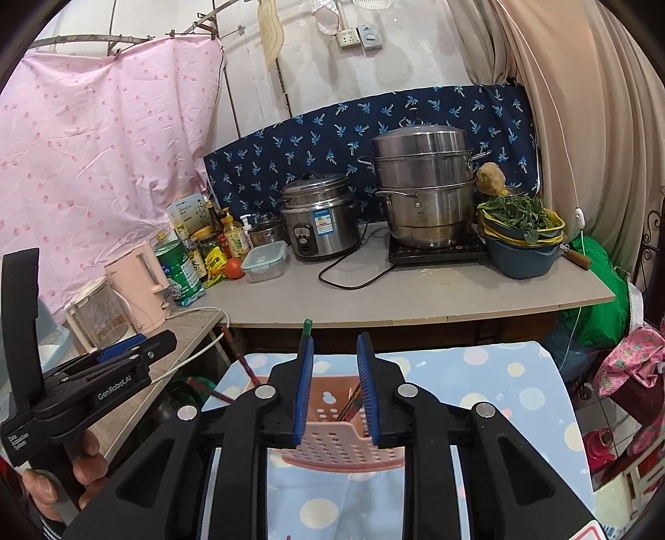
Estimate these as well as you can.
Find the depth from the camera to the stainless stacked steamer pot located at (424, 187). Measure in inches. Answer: 22.6 in
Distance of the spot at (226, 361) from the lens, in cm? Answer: 72.4 cm
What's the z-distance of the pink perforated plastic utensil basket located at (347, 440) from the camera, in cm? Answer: 23.8 cm
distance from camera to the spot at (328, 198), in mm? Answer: 770 mm
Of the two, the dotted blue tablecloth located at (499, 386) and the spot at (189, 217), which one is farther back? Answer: the spot at (189, 217)
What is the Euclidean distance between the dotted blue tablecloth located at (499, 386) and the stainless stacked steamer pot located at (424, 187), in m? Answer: 0.471 m
